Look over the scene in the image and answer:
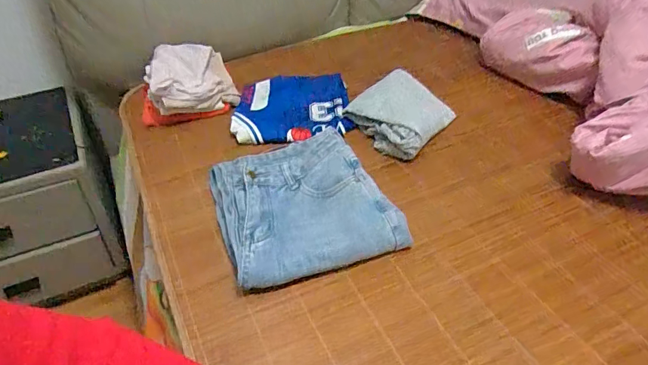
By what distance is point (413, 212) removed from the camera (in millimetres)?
721

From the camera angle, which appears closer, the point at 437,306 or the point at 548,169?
the point at 437,306

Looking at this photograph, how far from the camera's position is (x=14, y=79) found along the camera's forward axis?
1.122m

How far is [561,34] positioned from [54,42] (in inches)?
46.37

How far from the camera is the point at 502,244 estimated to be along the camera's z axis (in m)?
0.684

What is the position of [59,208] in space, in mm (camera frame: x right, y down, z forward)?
(-635, 63, 1032)

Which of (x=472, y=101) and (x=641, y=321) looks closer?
(x=641, y=321)

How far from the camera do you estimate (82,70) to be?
1104mm

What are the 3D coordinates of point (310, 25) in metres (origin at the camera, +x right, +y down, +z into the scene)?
(-0.042, -0.473, 1.321)

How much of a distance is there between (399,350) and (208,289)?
0.265m

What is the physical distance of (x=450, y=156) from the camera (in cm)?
83.6

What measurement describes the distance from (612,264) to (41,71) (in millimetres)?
1308

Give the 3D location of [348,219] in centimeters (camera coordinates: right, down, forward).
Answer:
(3.5, 5.3, 64.5)

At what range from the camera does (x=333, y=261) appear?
0.610m

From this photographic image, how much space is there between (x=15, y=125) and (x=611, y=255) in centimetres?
131.5

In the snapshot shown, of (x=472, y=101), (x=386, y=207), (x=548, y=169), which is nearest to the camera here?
(x=386, y=207)

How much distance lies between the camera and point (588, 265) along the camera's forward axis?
0.663 metres

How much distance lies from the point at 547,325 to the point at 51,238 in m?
1.055

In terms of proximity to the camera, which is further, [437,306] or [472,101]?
[472,101]

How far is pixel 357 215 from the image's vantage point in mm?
648

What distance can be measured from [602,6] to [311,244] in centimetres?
81.5

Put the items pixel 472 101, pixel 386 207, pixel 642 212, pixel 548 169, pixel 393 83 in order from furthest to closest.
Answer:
pixel 472 101 → pixel 393 83 → pixel 548 169 → pixel 642 212 → pixel 386 207

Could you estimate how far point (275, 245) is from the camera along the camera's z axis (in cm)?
61.9
